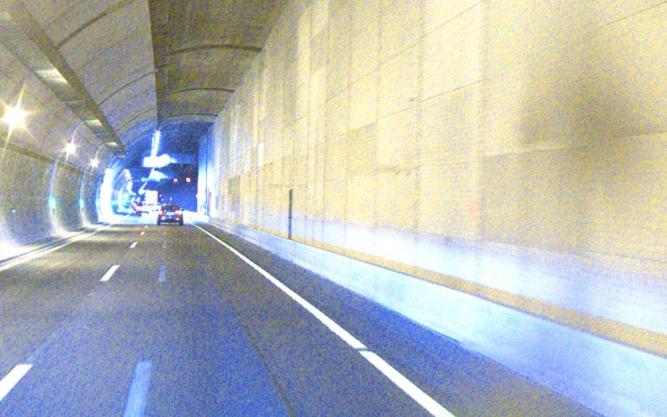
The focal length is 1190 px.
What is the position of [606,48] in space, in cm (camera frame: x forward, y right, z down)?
(1150, 254, -143)

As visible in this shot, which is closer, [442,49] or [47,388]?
[47,388]

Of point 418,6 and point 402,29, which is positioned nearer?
point 418,6

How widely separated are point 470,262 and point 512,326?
15.8 feet

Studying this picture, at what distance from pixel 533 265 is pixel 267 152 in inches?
1460

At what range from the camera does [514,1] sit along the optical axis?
14.4 m

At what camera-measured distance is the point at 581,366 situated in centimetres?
967

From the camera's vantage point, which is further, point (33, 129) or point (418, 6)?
point (33, 129)

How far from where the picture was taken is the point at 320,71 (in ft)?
110

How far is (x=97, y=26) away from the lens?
34553 mm

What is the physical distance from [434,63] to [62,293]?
7041mm

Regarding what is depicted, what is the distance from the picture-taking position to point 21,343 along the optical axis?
1253 centimetres

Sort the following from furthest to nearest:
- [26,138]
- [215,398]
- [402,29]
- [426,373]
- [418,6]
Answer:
[26,138] → [402,29] → [418,6] → [426,373] → [215,398]

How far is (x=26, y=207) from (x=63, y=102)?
400 centimetres

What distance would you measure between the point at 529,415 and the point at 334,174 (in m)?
21.5

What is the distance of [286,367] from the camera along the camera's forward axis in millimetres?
11031

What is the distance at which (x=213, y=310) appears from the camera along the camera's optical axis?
16.7m

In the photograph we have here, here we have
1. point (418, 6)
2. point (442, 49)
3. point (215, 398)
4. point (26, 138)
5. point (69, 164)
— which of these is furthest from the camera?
point (69, 164)

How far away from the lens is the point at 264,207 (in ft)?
168

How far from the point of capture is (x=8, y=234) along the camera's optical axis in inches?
1456

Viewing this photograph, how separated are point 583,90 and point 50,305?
8.84 metres

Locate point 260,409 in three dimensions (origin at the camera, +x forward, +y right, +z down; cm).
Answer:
(876, -54, 141)

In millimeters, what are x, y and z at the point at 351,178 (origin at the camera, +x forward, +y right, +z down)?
(27285, 393, -649)
